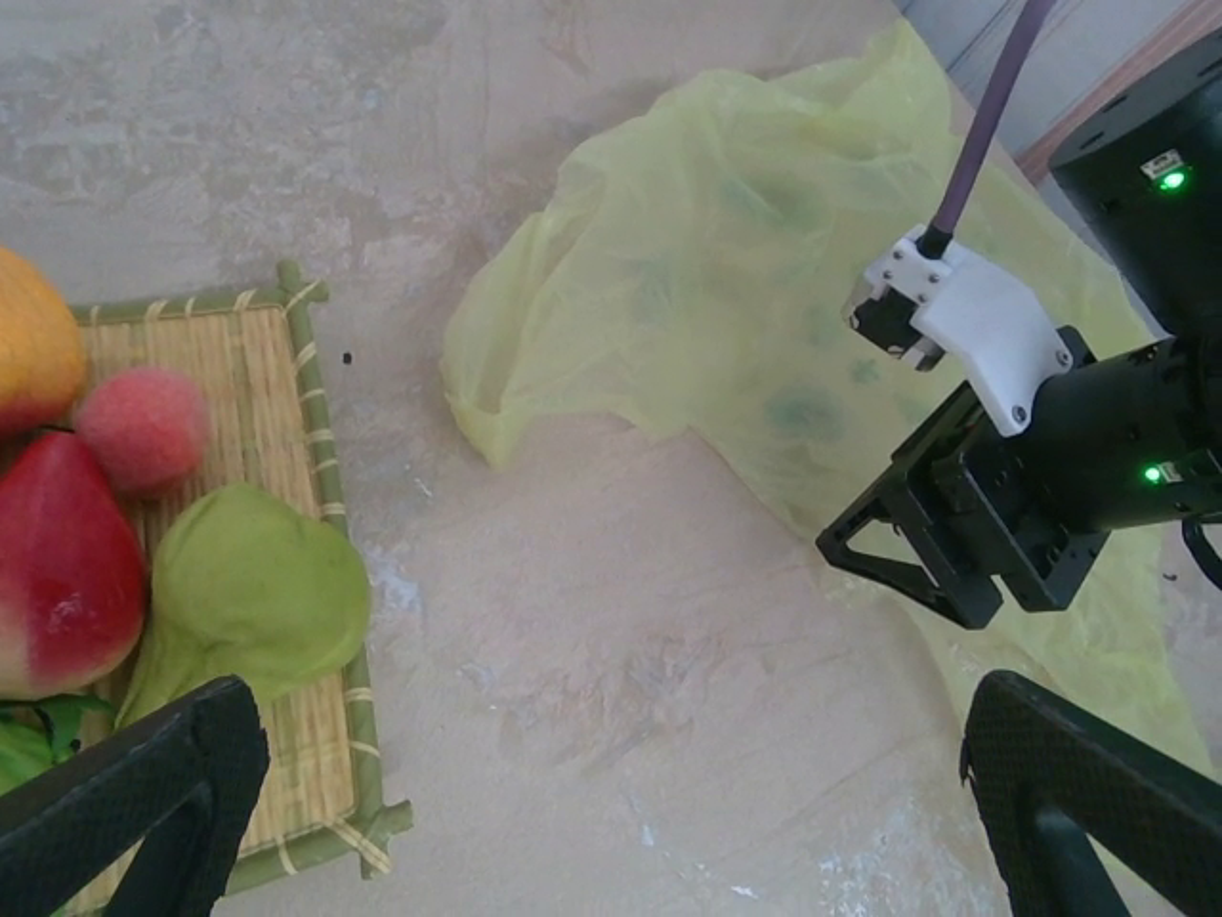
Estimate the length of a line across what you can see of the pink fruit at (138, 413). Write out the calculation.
True span ≈ 3.9 cm
Edges: (113, 377), (184, 479)
Span in the image = √((184 − 113)² + (479 − 377)²) = 124 px
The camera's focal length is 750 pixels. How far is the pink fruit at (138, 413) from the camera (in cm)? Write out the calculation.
Depth = focal length × true span / span in the image = 750 × 3.9 / 124 = 23.6 cm
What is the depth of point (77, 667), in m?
0.20
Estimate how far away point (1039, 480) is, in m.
0.25
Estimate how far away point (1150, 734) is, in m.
0.39
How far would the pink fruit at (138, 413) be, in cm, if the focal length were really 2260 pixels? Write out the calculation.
Depth = focal length × true span / span in the image = 2260 × 3.9 / 124 = 71.1 cm
